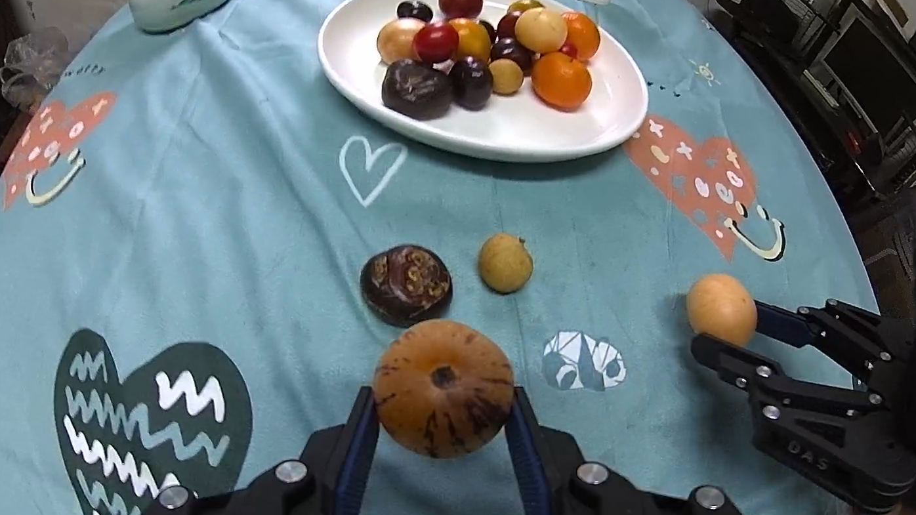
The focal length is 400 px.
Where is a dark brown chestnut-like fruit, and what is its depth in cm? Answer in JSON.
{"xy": [406, 286], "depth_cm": 18.5}
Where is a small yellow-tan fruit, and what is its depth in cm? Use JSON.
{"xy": [504, 262], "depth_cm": 19.3}
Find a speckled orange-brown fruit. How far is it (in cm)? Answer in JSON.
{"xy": [444, 388], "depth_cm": 10.5}
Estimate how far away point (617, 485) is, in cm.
7.2
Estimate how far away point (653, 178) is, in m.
0.26
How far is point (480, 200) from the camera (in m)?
0.23
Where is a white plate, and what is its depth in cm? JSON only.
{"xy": [572, 134], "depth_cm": 25.7}
